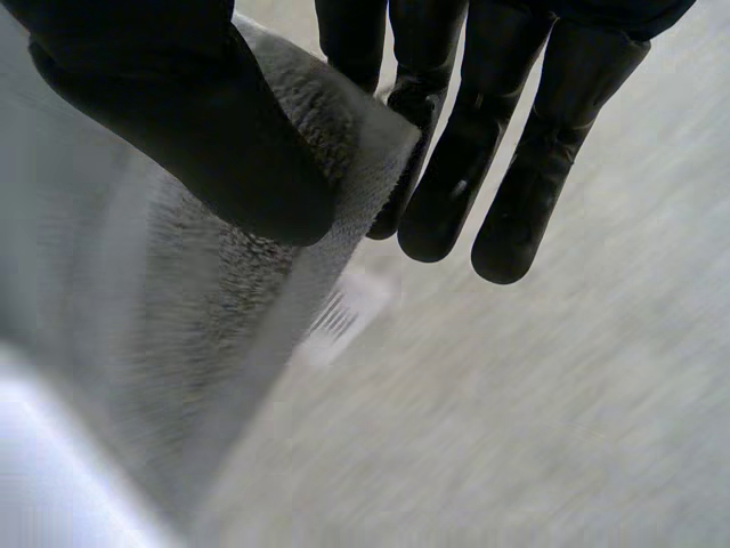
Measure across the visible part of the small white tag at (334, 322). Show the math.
Real size ~ 14.8 cm
Edge pixels: (303, 356), (377, 277)
Apparent size = sqrt((377 - 303)**2 + (356 - 277)**2) = 108 px
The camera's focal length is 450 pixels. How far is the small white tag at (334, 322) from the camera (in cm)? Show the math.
Distance from the camera = focal length * real size / apparent size = 450 * 14.8 / 108 = 61.7 cm
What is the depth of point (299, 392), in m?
0.603
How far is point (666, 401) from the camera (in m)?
0.539
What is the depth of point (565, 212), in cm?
59.6
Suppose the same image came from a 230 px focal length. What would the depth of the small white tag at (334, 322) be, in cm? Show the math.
Distance from the camera = focal length * real size / apparent size = 230 * 14.8 / 108 = 31.5 cm
